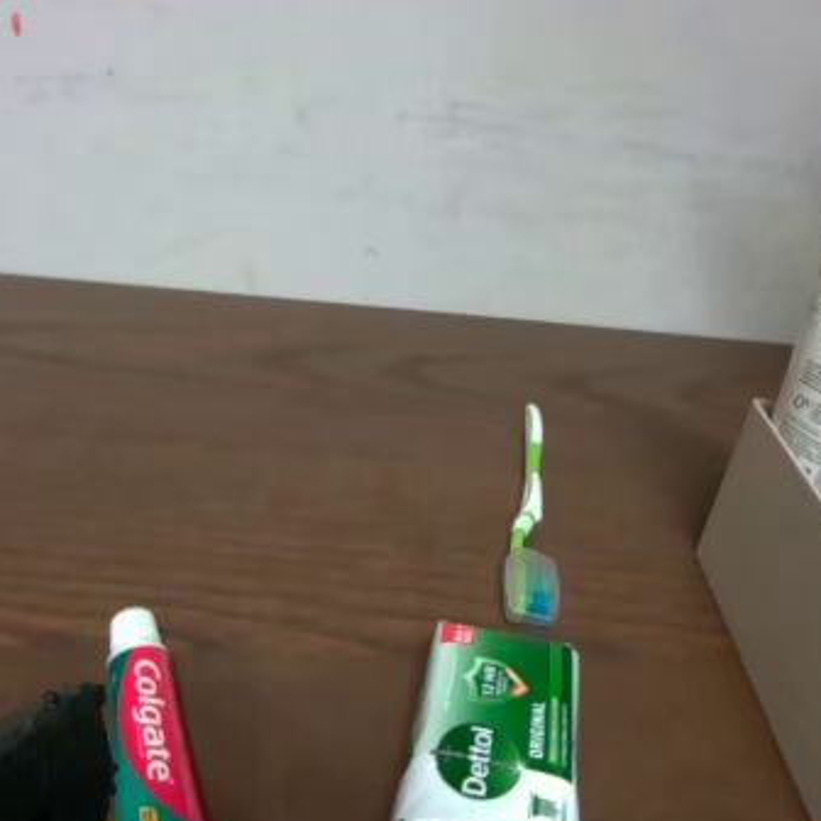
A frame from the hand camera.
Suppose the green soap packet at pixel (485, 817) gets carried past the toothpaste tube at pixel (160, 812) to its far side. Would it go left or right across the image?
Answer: left
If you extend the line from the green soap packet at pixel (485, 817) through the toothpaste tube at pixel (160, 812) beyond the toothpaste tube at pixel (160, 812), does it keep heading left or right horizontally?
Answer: left
